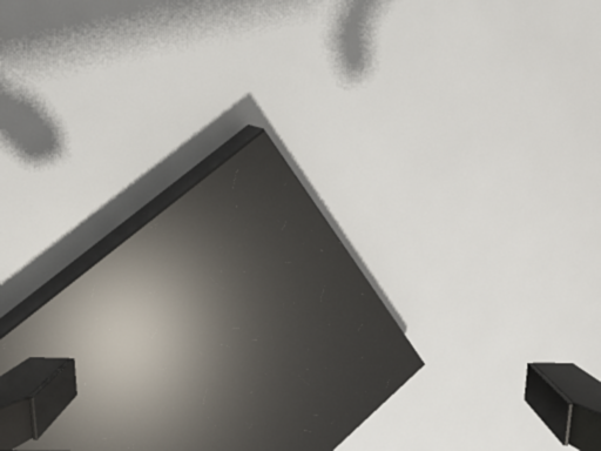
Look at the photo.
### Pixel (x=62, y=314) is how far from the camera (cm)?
15.7 cm

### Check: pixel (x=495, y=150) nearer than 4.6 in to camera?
No

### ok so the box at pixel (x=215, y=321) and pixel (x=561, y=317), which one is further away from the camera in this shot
Pixel (x=561, y=317)

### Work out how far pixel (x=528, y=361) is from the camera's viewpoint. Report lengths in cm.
28.9 cm

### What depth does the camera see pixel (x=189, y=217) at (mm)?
165 mm

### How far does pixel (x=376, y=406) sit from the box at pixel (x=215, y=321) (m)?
0.093 m

